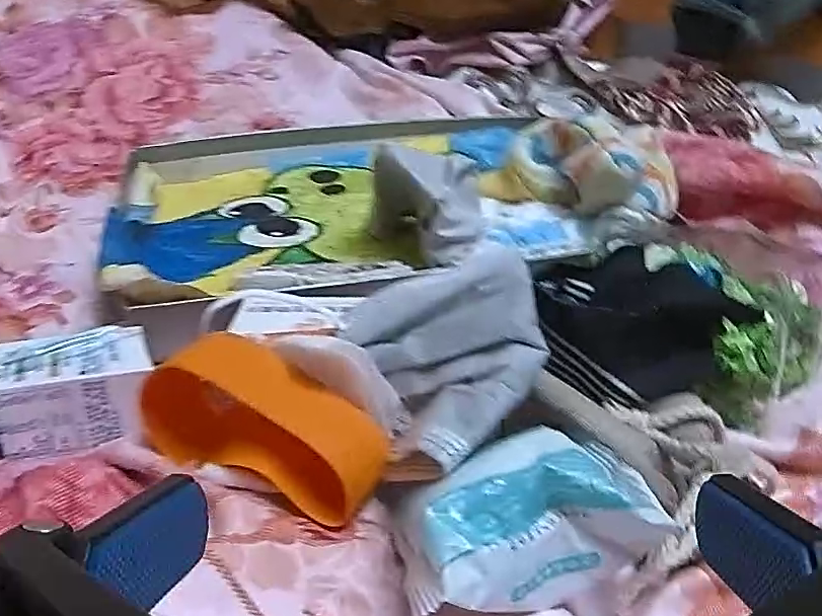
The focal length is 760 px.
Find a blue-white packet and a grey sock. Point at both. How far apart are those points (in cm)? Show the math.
Blue-white packet: at (530, 529), depth ≈ 22.3 cm
Grey sock: at (459, 336), depth ≈ 28.0 cm
Offset across the image ≈ 6.0 cm
Depth offset = 28.0 - 22.3 = 5.7 cm
Distance = √(offset across the image² + depth offset²) = √(6.0² + 5.7²) = 8.3 cm
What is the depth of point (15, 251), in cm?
45.7
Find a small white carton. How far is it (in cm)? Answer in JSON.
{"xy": [23, 397], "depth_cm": 27.2}
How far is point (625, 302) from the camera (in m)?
0.291
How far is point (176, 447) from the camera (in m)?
0.275
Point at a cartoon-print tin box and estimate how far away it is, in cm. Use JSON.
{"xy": [282, 210], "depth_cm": 55.2}
